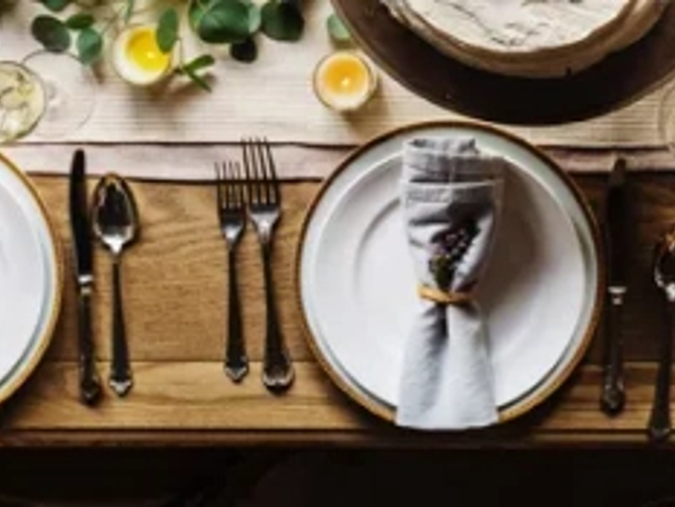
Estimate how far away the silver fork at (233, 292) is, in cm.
143.9
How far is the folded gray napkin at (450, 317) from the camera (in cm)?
137.0
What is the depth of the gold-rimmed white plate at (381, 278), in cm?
142.6
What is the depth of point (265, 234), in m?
1.44
